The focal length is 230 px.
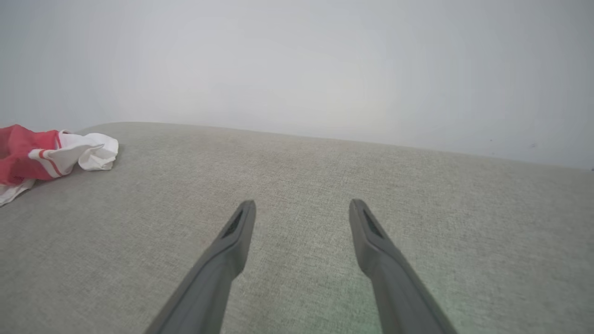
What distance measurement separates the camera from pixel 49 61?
0.686 meters

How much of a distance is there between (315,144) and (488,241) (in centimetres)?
19.4

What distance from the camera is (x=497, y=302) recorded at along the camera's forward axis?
0.124 m

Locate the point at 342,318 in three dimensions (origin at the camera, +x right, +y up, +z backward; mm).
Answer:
(26, -85, -126)

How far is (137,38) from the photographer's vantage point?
1.718ft

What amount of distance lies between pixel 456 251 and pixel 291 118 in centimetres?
39.6

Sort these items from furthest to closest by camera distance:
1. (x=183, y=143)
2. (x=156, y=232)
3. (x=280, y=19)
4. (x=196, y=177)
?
(x=280, y=19)
(x=183, y=143)
(x=196, y=177)
(x=156, y=232)

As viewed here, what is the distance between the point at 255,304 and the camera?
0.449 ft

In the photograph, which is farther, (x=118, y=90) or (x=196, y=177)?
(x=118, y=90)

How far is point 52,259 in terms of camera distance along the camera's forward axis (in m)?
0.175

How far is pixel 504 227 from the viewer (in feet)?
0.542

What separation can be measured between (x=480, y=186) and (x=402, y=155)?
0.079m

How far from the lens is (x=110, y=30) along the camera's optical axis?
53.7 cm

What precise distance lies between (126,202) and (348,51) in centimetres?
38.0

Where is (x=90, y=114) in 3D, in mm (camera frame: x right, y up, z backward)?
(-711, 178, -770)

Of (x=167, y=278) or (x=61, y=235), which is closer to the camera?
(x=167, y=278)

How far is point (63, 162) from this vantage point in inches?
9.87

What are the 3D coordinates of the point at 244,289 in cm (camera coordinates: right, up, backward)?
(-3.3, -7.8, -14.4)

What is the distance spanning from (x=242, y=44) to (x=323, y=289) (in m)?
0.452

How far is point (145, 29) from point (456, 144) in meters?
0.687

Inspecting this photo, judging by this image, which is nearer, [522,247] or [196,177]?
[522,247]

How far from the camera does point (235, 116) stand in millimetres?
547

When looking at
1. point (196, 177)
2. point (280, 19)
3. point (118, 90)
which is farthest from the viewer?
point (118, 90)
